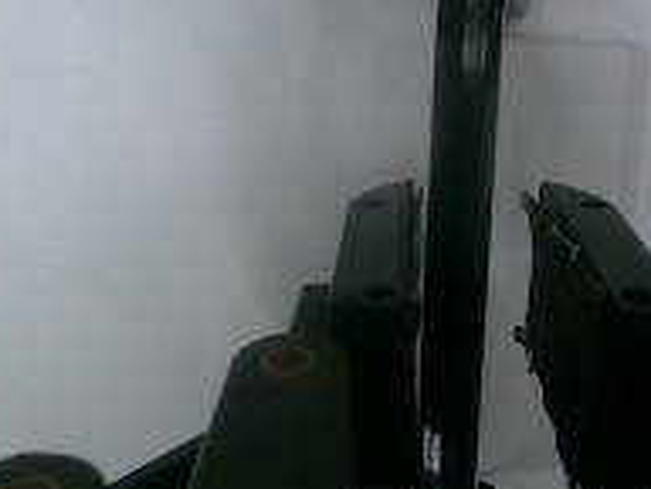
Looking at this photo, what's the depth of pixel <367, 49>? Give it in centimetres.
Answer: The depth is 11.8 centimetres.
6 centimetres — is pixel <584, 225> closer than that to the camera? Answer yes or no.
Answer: No.
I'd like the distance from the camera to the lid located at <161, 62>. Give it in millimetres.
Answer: It's 114 millimetres away.
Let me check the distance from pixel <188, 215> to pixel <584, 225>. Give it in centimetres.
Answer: It's about 6.2 centimetres.
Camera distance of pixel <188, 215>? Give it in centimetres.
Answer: The camera is 12.0 centimetres from pixel <188, 215>.
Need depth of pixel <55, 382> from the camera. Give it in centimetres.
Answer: I'd say 12.3 centimetres.
